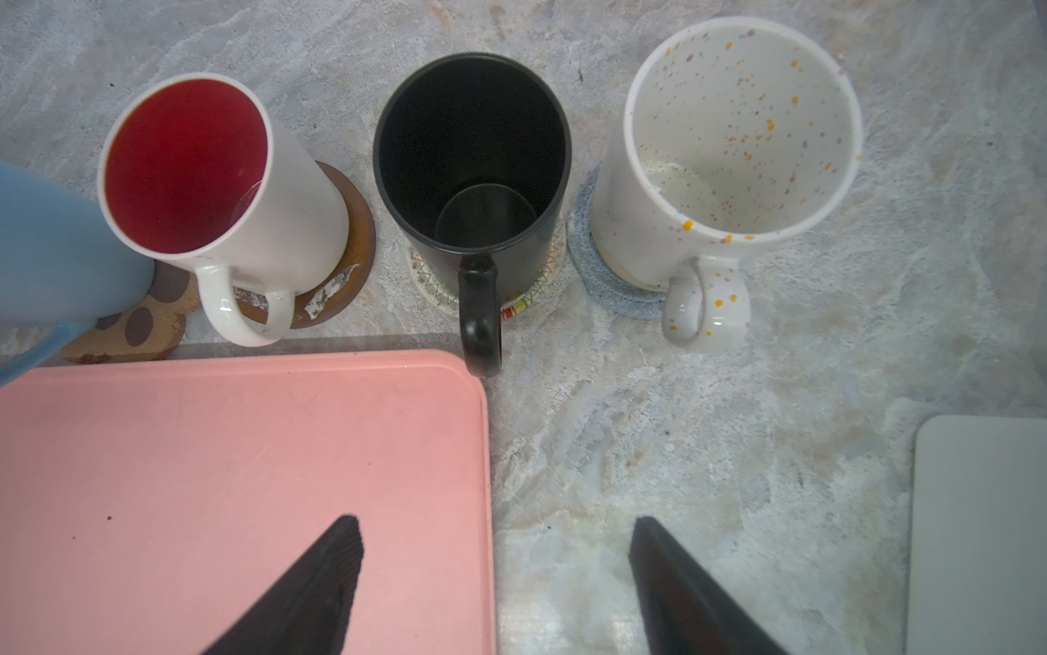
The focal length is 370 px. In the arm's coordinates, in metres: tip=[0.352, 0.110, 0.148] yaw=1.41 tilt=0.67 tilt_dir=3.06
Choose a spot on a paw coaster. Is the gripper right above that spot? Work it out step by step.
Paw coaster: at (137, 329)
Spot straight below the gripper: (514, 462)
Error right in the image ≈ -0.265 m
Error up in the image ≈ 0.079 m
Image right, in the arm's axes = (cos(yaw), sin(yaw)) = (cos(1.41), sin(1.41)) = (0.160, 0.987)
Image up, in the arm's axes = (-sin(yaw), cos(yaw)) = (-0.987, 0.160)
Move = error right × image right + error up × image up = -0.265 × (0.160, 0.987) + 0.079 × (-0.987, 0.160) = (-0.120, -0.249) m
Target = tip + move = (0.352, 0.110) + (-0.120, -0.249) = (0.232, -0.139) m
Distance to move = √((-0.120)² + (-0.249)²) = 0.276 m
Lined up (within 0.02 m)? 0.276 ≥ 0.02, so no
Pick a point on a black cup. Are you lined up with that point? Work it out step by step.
Black cup: at (470, 158)
Spot straight below the gripper: (514, 462)
Error right in the image ≈ -0.025 m
Error up in the image ≈ 0.166 m
Image right, in the arm's axes = (cos(yaw), sin(yaw)) = (cos(1.41), sin(1.41)) = (0.160, 0.987)
Image up, in the arm's axes = (-sin(yaw), cos(yaw)) = (-0.987, 0.160)
Move = error right × image right + error up × image up = -0.025 × (0.160, 0.987) + 0.166 × (-0.987, 0.160) = (-0.168, 0.002) m
Target = tip + move = (0.352, 0.110) + (-0.168, 0.002) = (0.184, 0.112) m
Distance to move = √((-0.168)² + 0.002²) = 0.168 m
Lined up (within 0.02 m)? 0.168 ≥ 0.02, so no
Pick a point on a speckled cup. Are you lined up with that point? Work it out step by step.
Speckled cup: at (729, 147)
Spot straight below the gripper: (514, 462)
Error right in the image ≈ 0.119 m
Error up in the image ≈ 0.163 m
Image right, in the arm's axes = (cos(yaw), sin(yaw)) = (cos(1.41), sin(1.41)) = (0.160, 0.987)
Image up, in the arm's axes = (-sin(yaw), cos(yaw)) = (-0.987, 0.160)
Move = error right × image right + error up × image up = 0.119 × (0.160, 0.987) + 0.163 × (-0.987, 0.160) = (-0.142, 0.144) m
Target = tip + move = (0.352, 0.110) + (-0.142, 0.144) = (0.210, 0.254) m
Distance to move = √((-0.142)² + 0.144²) = 0.202 m
Lined up (within 0.02 m)? 0.202 ≥ 0.02, so no
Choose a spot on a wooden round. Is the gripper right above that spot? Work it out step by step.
Wooden round: at (356, 238)
Spot straight below the gripper: (514, 462)
Error right in the image ≈ -0.107 m
Error up in the image ≈ 0.136 m
Image right, in the arm's axes = (cos(yaw), sin(yaw)) = (cos(1.41), sin(1.41)) = (0.160, 0.987)
Image up, in the arm's axes = (-sin(yaw), cos(yaw)) = (-0.987, 0.160)
Move = error right × image right + error up × image up = -0.107 × (0.160, 0.987) + 0.136 × (-0.987, 0.160) = (-0.151, -0.084) m
Target = tip + move = (0.352, 0.110) + (-0.151, -0.084) = (0.201, 0.026) m
Distance to move = √((-0.151)² + (-0.084)²) = 0.173 m
Lined up (within 0.02 m)? 0.173 ≥ 0.02, so no
